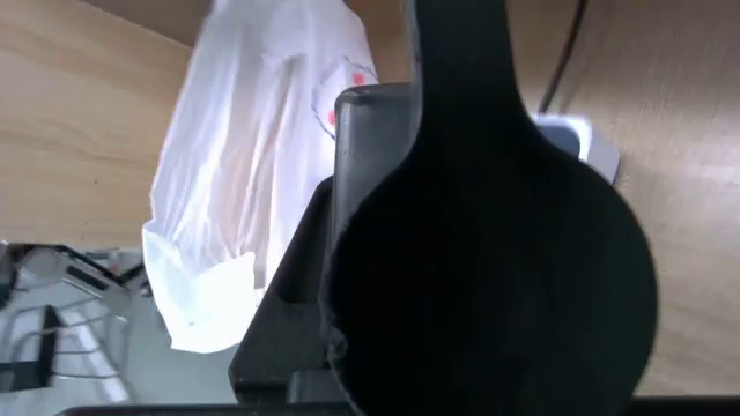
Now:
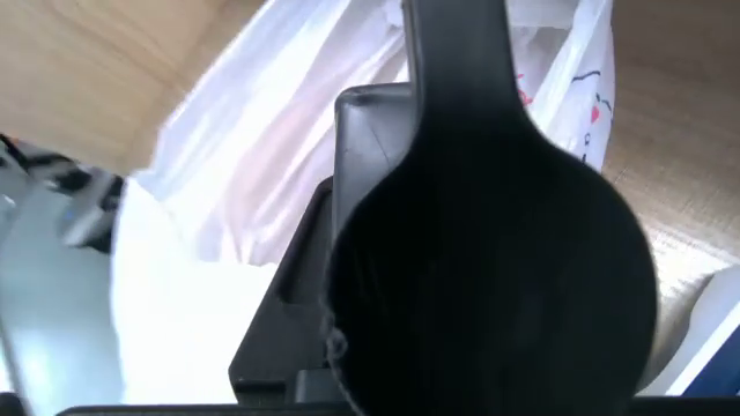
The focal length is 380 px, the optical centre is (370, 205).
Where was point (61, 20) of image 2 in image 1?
[93, 158]
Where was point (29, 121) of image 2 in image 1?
[96, 232]
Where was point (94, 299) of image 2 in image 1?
[206, 375]
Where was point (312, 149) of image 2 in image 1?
[252, 173]
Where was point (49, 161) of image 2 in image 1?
[136, 273]
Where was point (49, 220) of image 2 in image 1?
[154, 323]
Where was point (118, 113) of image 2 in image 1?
[149, 205]
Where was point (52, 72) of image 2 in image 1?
[98, 194]
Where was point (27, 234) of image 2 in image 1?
[142, 341]
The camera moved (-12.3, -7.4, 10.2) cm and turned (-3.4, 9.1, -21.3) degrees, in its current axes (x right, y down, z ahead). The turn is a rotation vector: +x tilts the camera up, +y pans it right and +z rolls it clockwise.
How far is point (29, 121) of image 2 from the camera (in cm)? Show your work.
In image 1: (96, 232)
Lens distortion: small
Without the rotation = (96, 232) rotated by (3.4, -9.1, 21.3) degrees = (6, 83)
Parallax in y = 83 - 121 = -38 px
Pixels from centre = 83 - 205 = -122 px
Depth = (focal length * move down - pixels from centre * move ahead) / parallax = (380 * (-7.4) - (-122) * 10.2) / (-38) = (-2812 - (-1244.4)) / (-38) = -1567.6 / (-38) = 41.3 cm
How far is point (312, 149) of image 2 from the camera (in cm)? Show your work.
In image 1: (252, 173)
Lens distortion: small
Without the rotation = (252, 173) rotated by (3.4, -9.1, 21.3) degrees = (208, 92)
Parallax in x = 208 - 312 = -104 px
Pixels from centre = 208 - 370 = -162 px
Depth = (focal length * move right - pixels from centre * move ahead) / parallax = (380 * (-12.3) - (-162) * 10.2) / (-104) = (-4674 - (-1652.4)) / (-104) = -3021.6 / (-104) = 29.1 cm
